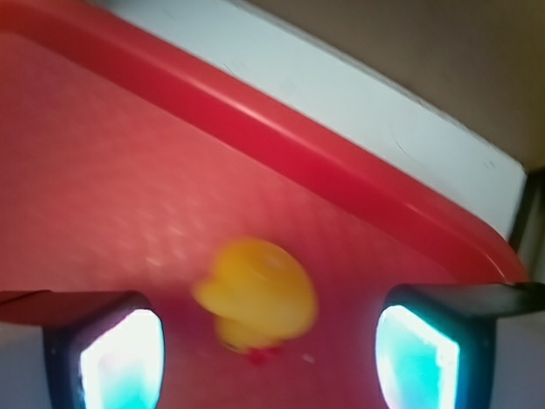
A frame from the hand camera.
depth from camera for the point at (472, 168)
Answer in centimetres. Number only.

13.1

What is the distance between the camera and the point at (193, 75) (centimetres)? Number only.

10.5

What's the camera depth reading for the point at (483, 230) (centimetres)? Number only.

11.1

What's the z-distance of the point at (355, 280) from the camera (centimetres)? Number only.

11.4

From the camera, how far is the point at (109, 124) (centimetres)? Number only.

11.1

